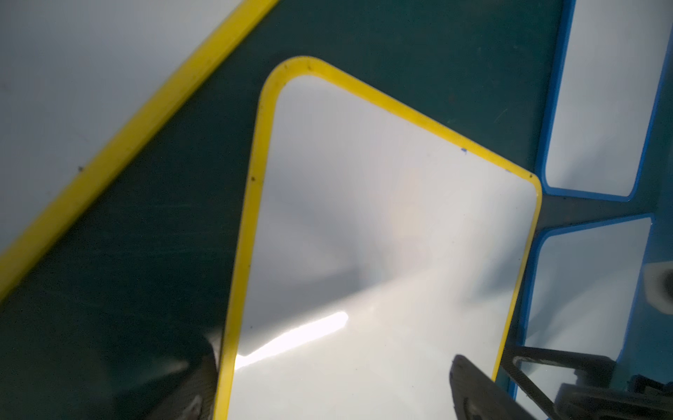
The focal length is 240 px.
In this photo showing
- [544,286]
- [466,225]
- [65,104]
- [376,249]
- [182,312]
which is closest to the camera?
[65,104]

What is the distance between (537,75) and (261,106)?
181 mm

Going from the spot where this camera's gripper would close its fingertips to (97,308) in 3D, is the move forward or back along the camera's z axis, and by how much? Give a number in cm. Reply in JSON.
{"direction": "back", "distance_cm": 1.9}

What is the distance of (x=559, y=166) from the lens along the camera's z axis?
180mm

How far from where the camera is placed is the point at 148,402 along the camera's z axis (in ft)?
0.287

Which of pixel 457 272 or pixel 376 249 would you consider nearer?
pixel 376 249

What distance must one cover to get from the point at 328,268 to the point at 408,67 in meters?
0.097

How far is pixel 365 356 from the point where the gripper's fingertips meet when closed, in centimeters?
4.2

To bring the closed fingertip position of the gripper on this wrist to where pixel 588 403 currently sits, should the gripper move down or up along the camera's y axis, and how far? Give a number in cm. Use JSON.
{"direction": "down", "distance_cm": 7.3}

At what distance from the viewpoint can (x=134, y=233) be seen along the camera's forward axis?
7.7 centimetres

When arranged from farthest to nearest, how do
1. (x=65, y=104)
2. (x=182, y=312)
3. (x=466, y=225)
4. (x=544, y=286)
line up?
(x=544, y=286), (x=466, y=225), (x=182, y=312), (x=65, y=104)

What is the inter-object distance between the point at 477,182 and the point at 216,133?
0.144 m

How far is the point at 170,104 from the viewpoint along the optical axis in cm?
7.5

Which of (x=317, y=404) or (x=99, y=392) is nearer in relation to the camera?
(x=99, y=392)

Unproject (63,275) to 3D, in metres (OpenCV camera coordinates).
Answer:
(-0.082, 0.015, 0.071)

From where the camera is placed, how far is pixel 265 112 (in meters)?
0.088

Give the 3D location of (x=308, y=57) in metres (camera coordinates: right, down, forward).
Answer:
(-0.009, -0.060, 0.091)

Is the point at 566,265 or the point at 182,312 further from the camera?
the point at 566,265

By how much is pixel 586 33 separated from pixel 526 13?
70 millimetres

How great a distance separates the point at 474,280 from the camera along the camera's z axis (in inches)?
6.27

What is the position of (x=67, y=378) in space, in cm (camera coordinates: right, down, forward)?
(-8.6, 4.7, 7.6)

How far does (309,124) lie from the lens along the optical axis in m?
0.096

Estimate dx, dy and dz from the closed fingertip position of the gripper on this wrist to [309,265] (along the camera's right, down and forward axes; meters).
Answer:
(-0.011, -0.032, 0.011)

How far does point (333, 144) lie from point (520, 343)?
0.750ft

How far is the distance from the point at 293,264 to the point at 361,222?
3.7 cm

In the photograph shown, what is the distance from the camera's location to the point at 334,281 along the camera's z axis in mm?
113

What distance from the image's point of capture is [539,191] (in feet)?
0.581
